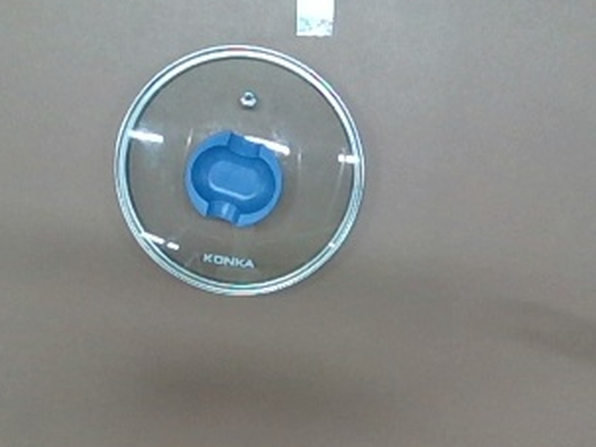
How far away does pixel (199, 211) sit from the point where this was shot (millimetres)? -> 535mm
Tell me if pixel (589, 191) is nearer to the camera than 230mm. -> no
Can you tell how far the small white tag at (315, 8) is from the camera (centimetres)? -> 51.9cm
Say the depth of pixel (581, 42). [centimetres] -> 52.5cm
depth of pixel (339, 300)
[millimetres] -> 548mm
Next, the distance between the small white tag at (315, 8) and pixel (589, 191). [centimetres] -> 22.8cm
